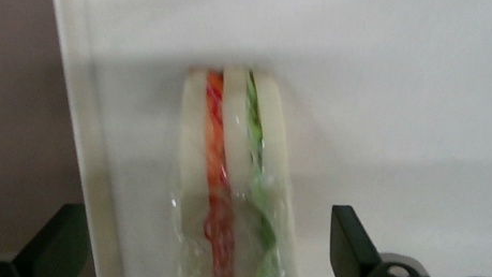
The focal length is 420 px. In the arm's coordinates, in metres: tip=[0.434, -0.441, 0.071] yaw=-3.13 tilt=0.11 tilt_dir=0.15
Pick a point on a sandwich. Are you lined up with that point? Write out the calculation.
Sandwich: pixel (229, 212)
Where the gripper would land: (212, 209)
Error right in the picture ≈ 0.007 m
Error up in the picture ≈ -0.001 m
Picture right, in the arm's axes = (cos(yaw), sin(yaw)) = (cos(-3.13), sin(-3.13)) = (-1.000, -0.012)
Picture up, in the arm's axes = (-sin(yaw), cos(yaw)) = (0.012, -1.000)
Move = error right * picture right + error up * picture up = 0.007 * (-1.000, -0.012) + (-0.001) * (0.012, -1.000) = (-0.007, 0.001) m
Target = tip + move = (0.434, -0.441) + (-0.007, 0.001) = (0.427, -0.440) m
Distance to move = sqrt((-0.007)^2 + 0.001^2) = 0.007 m
Lined up (within 0.02 m)? 0.007 < 0.02, so yes
